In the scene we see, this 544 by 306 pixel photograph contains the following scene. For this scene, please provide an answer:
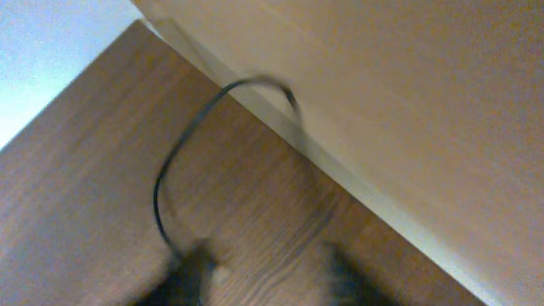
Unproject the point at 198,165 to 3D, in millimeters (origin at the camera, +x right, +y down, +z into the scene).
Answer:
(-84, 15, 327)

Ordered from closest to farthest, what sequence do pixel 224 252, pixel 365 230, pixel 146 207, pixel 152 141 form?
pixel 365 230 → pixel 224 252 → pixel 146 207 → pixel 152 141

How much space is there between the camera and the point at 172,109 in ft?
1.182

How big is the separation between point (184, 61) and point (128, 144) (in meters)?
0.134

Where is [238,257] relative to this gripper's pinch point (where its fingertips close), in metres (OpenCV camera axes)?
(-0.032, 0.073, 0.191)

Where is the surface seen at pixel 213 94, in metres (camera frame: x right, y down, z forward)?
(-0.071, -0.074, 0.353)

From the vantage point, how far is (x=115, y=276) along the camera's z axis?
1.013 feet

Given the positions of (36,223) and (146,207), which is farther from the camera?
(36,223)

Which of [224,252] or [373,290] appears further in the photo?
[224,252]

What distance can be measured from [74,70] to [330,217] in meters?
0.423

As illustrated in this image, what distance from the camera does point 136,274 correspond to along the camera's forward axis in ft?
0.999

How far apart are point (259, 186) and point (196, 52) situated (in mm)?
197

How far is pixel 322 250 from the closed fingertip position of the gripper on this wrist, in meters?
0.194

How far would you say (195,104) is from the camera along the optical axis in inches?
13.95

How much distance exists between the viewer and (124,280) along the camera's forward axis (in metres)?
0.305

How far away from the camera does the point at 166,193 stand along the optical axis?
0.325 meters

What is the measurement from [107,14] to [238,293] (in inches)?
16.34

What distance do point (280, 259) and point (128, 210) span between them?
0.627 feet

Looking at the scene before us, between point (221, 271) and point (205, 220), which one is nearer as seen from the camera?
point (221, 271)

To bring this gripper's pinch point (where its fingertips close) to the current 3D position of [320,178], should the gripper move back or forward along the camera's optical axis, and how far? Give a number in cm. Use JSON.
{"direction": "forward", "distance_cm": 19.7}

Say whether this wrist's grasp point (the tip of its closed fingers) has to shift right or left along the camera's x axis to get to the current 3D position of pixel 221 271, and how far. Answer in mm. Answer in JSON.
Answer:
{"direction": "left", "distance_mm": 50}

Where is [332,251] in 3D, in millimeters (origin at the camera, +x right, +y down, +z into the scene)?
(62, 96, 269)

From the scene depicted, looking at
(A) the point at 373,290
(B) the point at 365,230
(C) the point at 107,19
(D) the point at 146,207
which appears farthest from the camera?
(C) the point at 107,19

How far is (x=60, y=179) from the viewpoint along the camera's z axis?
366mm

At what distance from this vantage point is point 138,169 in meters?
0.344

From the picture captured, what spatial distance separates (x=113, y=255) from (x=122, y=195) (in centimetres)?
7.0

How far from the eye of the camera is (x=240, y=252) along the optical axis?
0.287m
